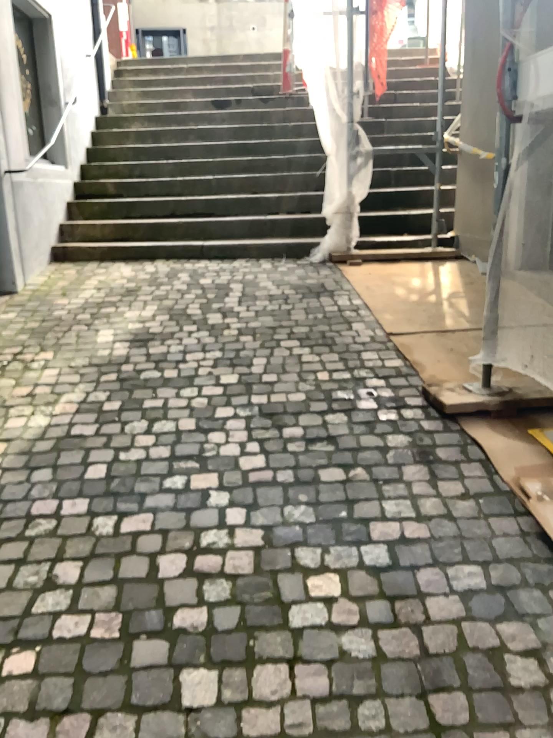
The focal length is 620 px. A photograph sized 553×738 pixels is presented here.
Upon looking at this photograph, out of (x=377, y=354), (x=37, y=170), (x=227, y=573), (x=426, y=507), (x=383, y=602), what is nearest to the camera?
(x=383, y=602)

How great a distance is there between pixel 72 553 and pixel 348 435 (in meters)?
1.11

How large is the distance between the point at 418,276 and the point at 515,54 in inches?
83.1

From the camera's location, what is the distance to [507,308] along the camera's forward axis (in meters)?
2.37

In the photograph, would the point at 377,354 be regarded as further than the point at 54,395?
Yes

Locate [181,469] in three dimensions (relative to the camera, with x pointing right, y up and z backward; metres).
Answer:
(-0.34, -0.40, -2.26)

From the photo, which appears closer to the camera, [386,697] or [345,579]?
[386,697]

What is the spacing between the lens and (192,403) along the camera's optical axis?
107 inches

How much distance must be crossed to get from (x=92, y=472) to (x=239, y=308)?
1789 millimetres

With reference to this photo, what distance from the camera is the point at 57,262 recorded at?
4.98m

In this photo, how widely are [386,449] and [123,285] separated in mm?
2638

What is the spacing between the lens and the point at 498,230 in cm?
235

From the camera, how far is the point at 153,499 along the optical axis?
211cm

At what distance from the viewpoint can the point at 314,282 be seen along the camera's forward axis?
427cm

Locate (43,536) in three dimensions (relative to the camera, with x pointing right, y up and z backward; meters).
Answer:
(-0.73, -0.55, -1.95)

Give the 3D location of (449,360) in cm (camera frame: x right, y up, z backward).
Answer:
(85, 0, -303)

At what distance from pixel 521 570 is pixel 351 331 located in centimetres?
187

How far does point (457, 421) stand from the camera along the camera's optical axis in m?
2.53

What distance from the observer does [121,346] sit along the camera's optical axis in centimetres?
335

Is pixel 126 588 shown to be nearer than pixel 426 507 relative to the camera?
Yes

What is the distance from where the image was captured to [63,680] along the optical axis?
58.1 inches

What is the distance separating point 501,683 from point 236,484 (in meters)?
1.04

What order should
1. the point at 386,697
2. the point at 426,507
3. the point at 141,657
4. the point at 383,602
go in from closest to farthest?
1. the point at 386,697
2. the point at 141,657
3. the point at 383,602
4. the point at 426,507
